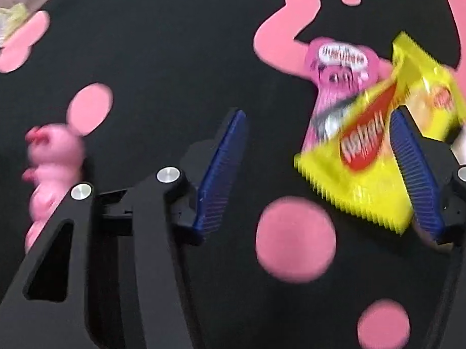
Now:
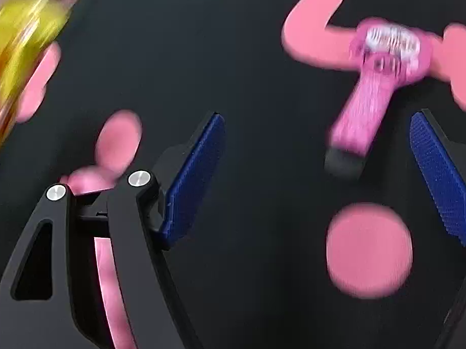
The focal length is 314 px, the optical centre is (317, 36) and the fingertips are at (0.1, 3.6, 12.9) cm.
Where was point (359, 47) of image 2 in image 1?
[314, 61]
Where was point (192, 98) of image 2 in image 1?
[162, 83]
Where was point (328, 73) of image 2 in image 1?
[290, 78]
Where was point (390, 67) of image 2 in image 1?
[344, 80]
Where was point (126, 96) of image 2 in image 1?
[103, 71]
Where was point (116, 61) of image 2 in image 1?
[100, 39]
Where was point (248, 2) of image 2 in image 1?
[229, 7]
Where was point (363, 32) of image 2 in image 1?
[317, 47]
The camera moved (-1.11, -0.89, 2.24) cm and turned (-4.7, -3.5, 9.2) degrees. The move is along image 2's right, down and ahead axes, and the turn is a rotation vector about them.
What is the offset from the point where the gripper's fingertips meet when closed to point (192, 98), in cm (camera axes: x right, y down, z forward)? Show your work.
Match in image 1: (162, 83)
Lens distortion: too large to triangulate
Depth ≈ 19.2 cm
Right of the camera ≈ -8.2 cm
Down from the camera ≈ 4.1 cm
Offset = (right, down, depth) − fingertips = (-8.2, 4.1, 19.2) − (0.1, 3.6, 12.9) = (-8.3, 0.5, 6.3) cm
Between the fingers? no
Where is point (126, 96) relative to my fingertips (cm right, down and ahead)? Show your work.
Match in image 1: (103, 71)
Lens distortion: too large to triangulate
Depth ≈ 19.6 cm
Right of the camera ≈ -13.9 cm
Down from the camera ≈ 4.4 cm
Offset = (right, down, depth) − fingertips = (-13.9, 4.4, 19.6) − (0.1, 3.6, 12.9) = (-14.0, 0.8, 6.7) cm
Between the fingers? no
